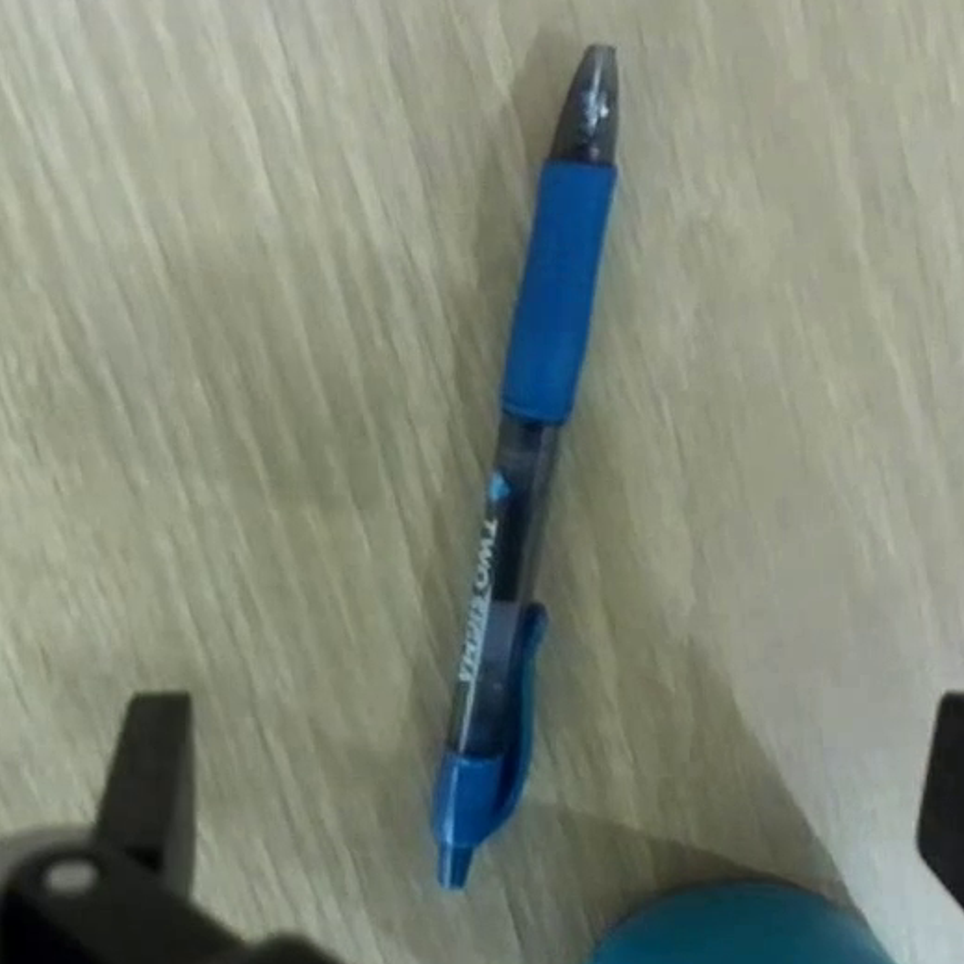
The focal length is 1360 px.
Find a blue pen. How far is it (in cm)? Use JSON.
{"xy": [482, 772], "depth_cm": 22.4}
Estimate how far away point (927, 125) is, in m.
0.199
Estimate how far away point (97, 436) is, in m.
0.213
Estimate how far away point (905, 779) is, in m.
0.237
